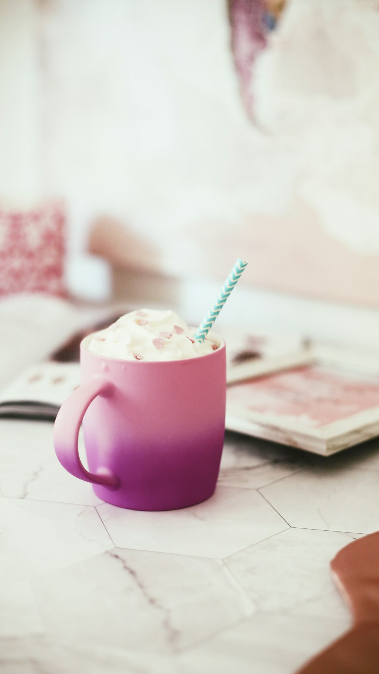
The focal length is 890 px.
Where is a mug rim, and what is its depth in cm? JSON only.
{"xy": [149, 362], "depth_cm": 51.1}
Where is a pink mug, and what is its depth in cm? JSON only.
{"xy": [147, 428], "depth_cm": 52.0}
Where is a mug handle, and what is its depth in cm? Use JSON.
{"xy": [73, 428], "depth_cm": 49.9}
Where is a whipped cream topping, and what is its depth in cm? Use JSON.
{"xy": [150, 338], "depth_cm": 52.9}
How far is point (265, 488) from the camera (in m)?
0.58
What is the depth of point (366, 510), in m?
0.55
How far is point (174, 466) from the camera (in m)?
0.53
